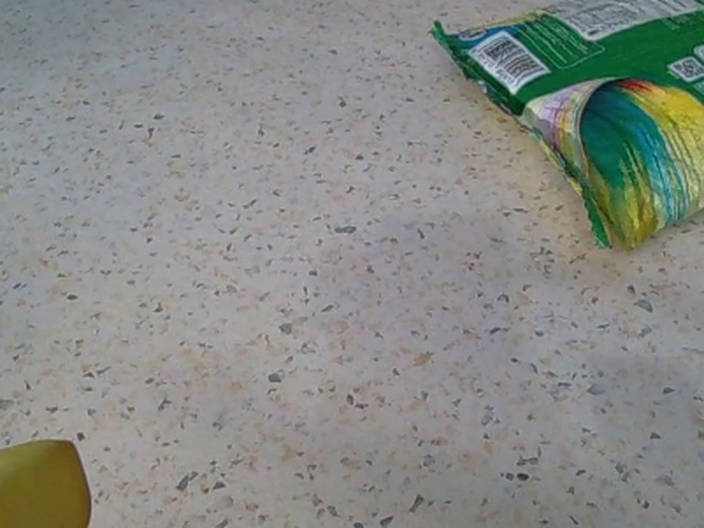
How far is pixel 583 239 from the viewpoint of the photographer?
0.226m

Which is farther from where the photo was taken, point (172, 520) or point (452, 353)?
point (452, 353)

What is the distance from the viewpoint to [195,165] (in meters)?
0.271

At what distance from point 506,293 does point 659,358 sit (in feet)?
0.160

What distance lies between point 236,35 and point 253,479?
22.6 centimetres

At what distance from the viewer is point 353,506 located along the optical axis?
177 mm

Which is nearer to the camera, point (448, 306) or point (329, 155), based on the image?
point (448, 306)

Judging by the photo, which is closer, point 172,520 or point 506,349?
point 172,520

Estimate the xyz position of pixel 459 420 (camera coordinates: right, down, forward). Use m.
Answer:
(0.029, 0.042, 0.189)

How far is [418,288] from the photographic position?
0.219m

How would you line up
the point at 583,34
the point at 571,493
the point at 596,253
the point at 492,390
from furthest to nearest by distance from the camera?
1. the point at 583,34
2. the point at 596,253
3. the point at 492,390
4. the point at 571,493

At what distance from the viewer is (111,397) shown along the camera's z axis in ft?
0.675

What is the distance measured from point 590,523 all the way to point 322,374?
0.082 m

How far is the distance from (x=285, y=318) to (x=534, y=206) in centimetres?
9.5

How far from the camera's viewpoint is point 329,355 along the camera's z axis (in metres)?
0.207

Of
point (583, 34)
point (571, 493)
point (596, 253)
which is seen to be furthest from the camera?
point (583, 34)

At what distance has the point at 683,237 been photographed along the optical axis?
221 millimetres

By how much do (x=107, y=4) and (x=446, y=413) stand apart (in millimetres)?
295

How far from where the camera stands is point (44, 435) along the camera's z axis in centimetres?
20.0

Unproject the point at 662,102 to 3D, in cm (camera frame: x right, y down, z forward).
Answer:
(11.1, -5.7, 23.2)

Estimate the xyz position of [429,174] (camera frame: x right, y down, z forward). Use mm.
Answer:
(29, -34, 254)

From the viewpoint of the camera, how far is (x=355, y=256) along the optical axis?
0.759 feet

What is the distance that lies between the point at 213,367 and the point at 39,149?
0.458ft
